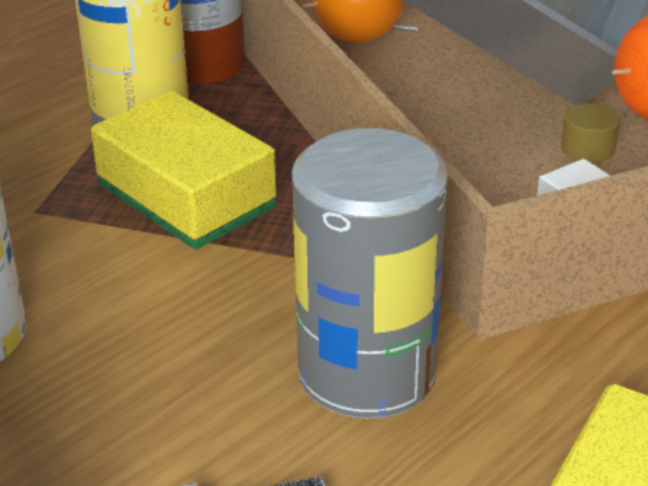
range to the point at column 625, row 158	29.3 in
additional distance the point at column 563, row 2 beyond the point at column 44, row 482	9.2 in
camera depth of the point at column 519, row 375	23.6 in
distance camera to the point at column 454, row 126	30.5 in
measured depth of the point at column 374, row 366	21.6 in
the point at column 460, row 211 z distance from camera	23.6 in
